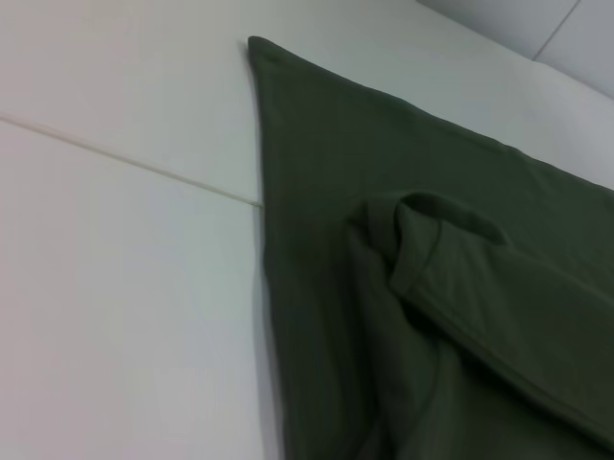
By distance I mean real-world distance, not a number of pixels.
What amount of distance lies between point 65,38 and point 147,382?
0.736 ft

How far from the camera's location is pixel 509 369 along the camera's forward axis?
0.291 m

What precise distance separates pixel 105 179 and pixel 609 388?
0.929 ft

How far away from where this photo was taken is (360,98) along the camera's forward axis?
457mm

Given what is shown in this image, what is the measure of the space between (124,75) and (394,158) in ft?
0.613

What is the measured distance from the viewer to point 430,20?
2.493 ft

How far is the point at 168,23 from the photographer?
40.8cm

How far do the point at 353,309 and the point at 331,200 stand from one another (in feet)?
0.265

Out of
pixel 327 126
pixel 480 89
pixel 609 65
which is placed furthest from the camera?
pixel 609 65

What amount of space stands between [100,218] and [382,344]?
0.135 m

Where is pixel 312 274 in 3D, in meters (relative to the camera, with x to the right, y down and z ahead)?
(0.006, 0.020, 0.281)

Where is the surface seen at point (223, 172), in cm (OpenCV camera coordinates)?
(-4.1, -3.3, 31.1)

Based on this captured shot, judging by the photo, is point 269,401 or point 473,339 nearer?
point 269,401

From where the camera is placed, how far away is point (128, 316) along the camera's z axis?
0.717 ft

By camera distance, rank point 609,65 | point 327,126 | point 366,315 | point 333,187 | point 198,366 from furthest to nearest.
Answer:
1. point 609,65
2. point 327,126
3. point 333,187
4. point 366,315
5. point 198,366

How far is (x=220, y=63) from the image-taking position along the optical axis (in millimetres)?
401

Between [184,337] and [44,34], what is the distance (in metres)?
0.208

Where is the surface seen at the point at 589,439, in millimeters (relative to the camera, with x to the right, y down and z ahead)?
(143, 102, 291)

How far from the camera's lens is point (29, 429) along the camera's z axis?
0.569 ft

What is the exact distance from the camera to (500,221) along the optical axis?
41.9cm

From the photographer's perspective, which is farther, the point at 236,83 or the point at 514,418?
the point at 236,83

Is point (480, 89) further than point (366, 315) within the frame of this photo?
Yes

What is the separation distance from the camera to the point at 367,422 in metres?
0.232
